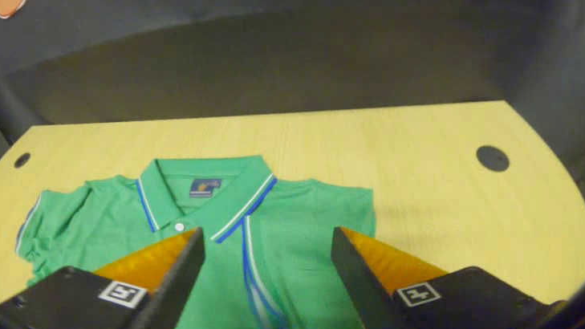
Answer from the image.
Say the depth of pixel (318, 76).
It's 31.2 centimeters away.
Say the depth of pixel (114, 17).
It's 22.2 centimeters away.
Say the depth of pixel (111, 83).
It's 31.1 centimeters away.
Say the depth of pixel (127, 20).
It's 22.8 centimeters away.
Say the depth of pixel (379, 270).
It's 10.5 centimeters away.
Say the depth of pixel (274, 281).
It's 19.0 centimeters away.
